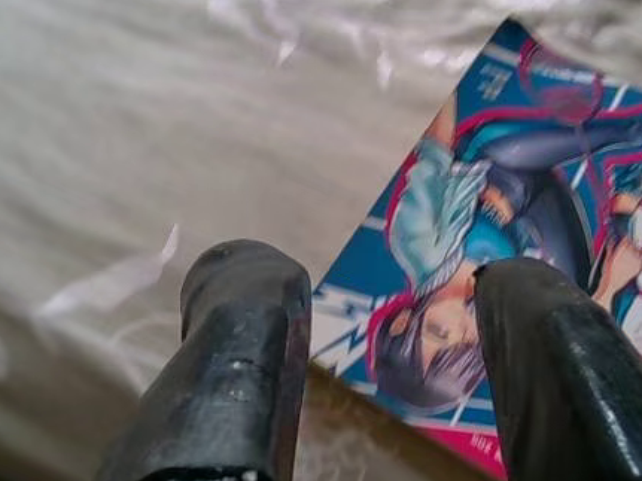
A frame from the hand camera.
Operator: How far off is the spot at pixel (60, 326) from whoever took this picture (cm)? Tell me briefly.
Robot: 28.4 cm or so.
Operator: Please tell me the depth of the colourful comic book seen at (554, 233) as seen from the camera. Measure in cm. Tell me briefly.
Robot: Estimated at 27.1 cm.
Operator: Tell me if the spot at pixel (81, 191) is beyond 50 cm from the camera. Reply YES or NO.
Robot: NO.
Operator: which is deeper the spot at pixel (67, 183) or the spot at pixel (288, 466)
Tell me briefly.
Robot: The farther one is the spot at pixel (67, 183).
